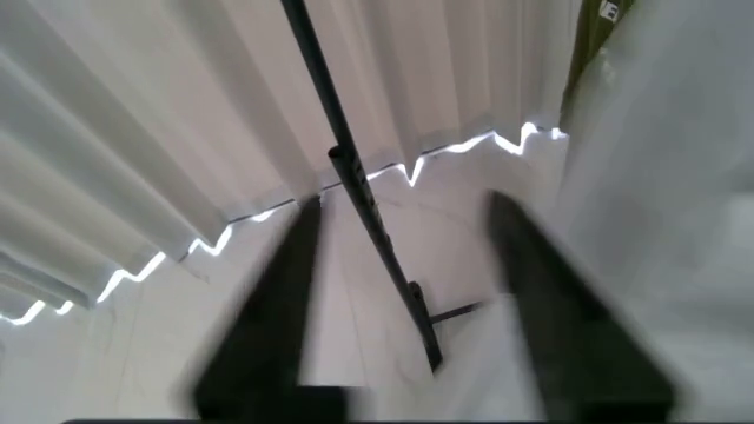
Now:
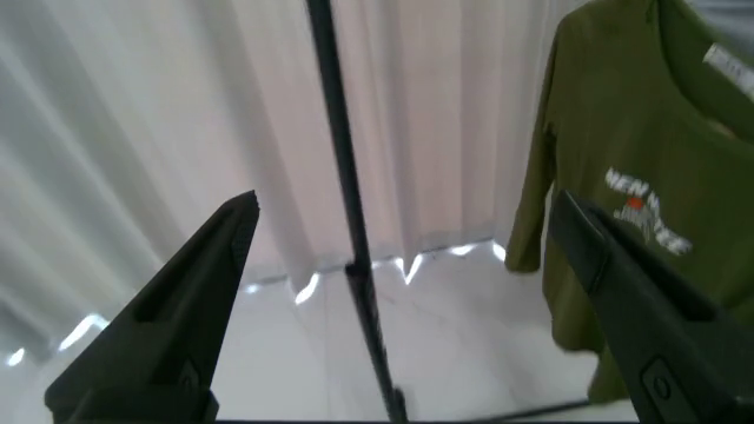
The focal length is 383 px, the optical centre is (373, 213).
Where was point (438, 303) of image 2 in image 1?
[445, 200]
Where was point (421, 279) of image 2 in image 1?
[425, 180]
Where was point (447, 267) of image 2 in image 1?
[449, 165]
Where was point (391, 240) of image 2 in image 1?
[390, 147]
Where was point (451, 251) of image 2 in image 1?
[452, 149]
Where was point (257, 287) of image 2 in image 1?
[267, 214]
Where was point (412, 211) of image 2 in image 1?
[406, 112]
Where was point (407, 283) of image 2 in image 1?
[411, 185]
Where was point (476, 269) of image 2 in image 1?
[479, 162]
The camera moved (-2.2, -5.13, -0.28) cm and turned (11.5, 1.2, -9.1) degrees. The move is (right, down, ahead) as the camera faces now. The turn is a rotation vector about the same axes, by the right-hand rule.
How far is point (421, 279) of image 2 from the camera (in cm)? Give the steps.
In image 1: (425, 180)
Lens distortion: small
Corrected for the turn = (425, 180) rotated by (-11.5, -1.2, 9.1) degrees = (416, 265)
Shift in y = 265 − 279 = -14 px
Pixels from centre = 265 − 213 = 52 px
Depth = (focal length × move down − pixels from centre × move ahead) / shift = (383 × (-5.13) − 52 × (-0.28)) / (-14) = (-1964.79 − (-14.56)) / (-14) = -1950.23 / (-14) = 139.3 cm
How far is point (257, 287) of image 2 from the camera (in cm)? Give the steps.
In image 1: (267, 214)
Lens distortion: small
Corrected for the turn = (267, 214) rotated by (-11.5, -1.2, 9.1) degrees = (252, 274)
Shift in y = 274 − 287 = -13 px
Pixels from centre = 274 − 213 = 61 px
Depth = (focal length × move down − pixels from centre × move ahead) / shift = (383 × (-5.13) − 61 × (-0.28)) / (-13) = (-1964.79 − (-17.08)) / (-13) = -1947.71 / (-13) = 149.8 cm
